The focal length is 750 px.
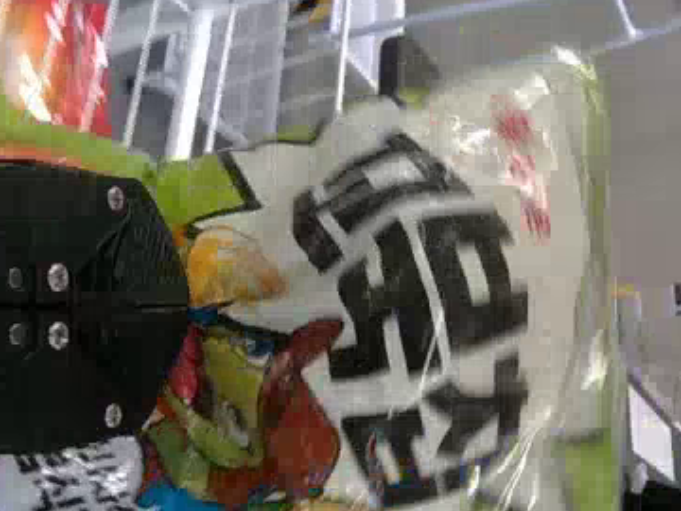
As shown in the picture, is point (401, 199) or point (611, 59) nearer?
point (401, 199)

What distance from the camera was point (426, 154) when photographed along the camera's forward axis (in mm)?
202

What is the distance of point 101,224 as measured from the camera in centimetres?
15.2

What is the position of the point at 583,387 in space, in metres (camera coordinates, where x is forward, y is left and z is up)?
(0.192, -0.065, -0.035)

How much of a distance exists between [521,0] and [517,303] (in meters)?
1.231

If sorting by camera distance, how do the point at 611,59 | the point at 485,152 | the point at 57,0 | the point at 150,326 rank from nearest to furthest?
1. the point at 150,326
2. the point at 485,152
3. the point at 57,0
4. the point at 611,59

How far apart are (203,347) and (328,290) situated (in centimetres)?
3.7

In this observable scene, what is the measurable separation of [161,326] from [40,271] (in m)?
0.033

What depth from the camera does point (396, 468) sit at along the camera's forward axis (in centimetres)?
18.6

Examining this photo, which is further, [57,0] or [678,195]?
[678,195]

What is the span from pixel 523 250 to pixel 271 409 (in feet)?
0.251

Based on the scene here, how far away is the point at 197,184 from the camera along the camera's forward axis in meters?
0.233

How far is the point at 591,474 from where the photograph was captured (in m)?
0.187

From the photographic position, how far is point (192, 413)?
0.648ft

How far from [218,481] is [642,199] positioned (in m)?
1.547

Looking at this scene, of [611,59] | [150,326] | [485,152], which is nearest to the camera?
[150,326]

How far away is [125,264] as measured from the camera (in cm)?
15.9

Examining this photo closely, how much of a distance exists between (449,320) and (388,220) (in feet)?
0.097

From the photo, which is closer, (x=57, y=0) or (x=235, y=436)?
(x=235, y=436)

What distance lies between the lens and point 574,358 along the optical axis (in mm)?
190

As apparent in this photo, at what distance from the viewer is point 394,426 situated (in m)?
0.184

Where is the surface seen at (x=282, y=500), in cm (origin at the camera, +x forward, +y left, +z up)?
(18.7, 1.4, -6.2)

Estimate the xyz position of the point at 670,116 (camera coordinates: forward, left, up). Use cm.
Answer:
(139.2, -63.8, 27.2)
